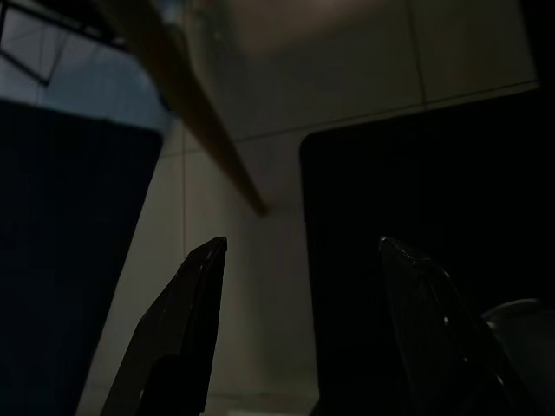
[INFO] range to pixel (35, 229): 93.3 centimeters
[INFO] lens-to-pixel (443, 99) distance: 66.7 centimeters
[INFO] camera range to pixel (33, 94): 102.8 centimeters
[INFO] pixel (173, 230) distance from lens: 80.1 centimeters
[INFO] pixel (300, 401)–pixel (495, 96) distance: 67.1 centimeters
